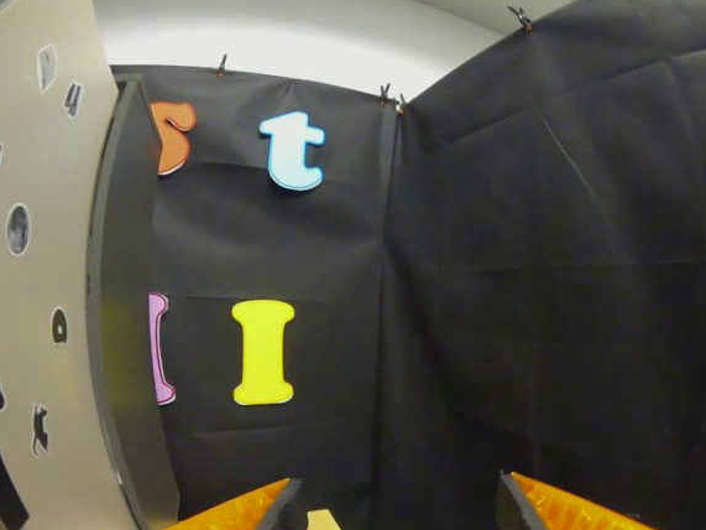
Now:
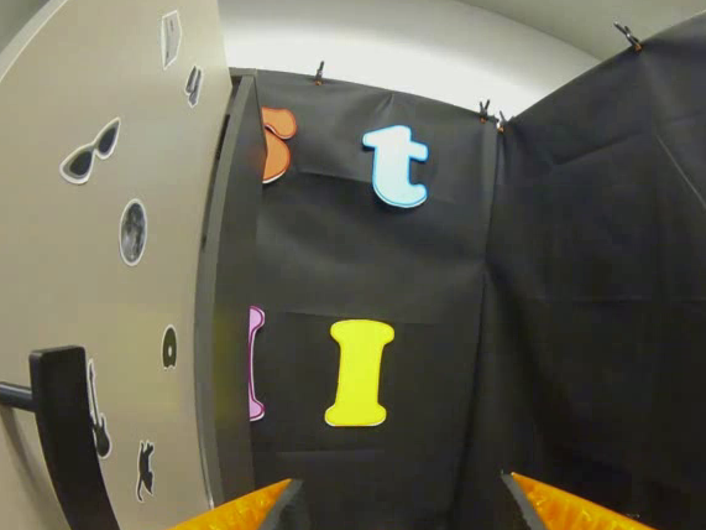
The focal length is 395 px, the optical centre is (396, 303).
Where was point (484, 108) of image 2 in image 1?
[384, 91]
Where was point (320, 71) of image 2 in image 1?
[223, 63]
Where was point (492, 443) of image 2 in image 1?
[400, 417]
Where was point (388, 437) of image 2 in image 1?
[298, 413]
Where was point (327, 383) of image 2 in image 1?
[232, 363]
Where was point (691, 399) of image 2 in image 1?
[578, 362]
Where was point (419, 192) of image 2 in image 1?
[315, 175]
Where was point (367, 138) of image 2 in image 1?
[264, 125]
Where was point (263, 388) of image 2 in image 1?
[171, 371]
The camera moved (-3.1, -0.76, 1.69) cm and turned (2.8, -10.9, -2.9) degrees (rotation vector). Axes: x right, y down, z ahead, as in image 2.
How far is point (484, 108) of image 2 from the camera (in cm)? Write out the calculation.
In image 1: (384, 91)
Lens distortion: too large to triangulate
Depth by eye ≈ 54.1 cm
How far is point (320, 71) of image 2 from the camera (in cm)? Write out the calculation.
In image 1: (223, 63)
Lens distortion: too large to triangulate
Depth by eye ≈ 44.2 cm
